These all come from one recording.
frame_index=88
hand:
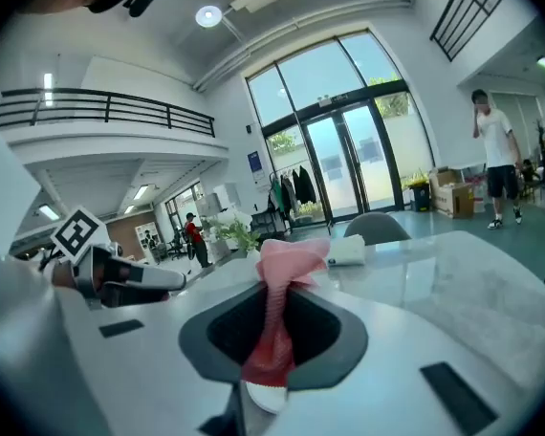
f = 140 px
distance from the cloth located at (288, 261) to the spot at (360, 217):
2.6ft
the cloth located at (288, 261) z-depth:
0.3ft
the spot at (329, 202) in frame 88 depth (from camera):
10.3ft
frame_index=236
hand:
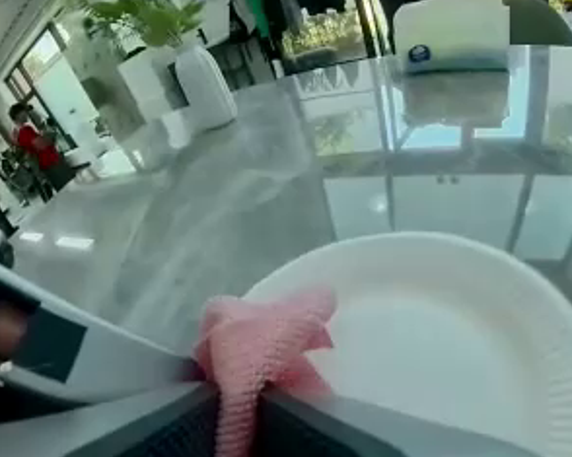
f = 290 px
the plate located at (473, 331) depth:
0.4ft
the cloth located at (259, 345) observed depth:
0.3ft
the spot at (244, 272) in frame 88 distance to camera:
2.1ft
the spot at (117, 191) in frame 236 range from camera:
1.2ft
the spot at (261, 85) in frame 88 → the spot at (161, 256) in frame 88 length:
21.0ft
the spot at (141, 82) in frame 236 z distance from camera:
9.1ft
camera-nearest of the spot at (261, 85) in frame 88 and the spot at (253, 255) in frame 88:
the spot at (253, 255) in frame 88
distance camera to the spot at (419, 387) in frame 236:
0.3ft
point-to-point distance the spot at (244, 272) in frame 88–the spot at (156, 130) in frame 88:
9.5ft
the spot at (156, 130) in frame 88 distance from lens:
6.2ft
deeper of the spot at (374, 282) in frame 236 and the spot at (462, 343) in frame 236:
the spot at (374, 282) in frame 236
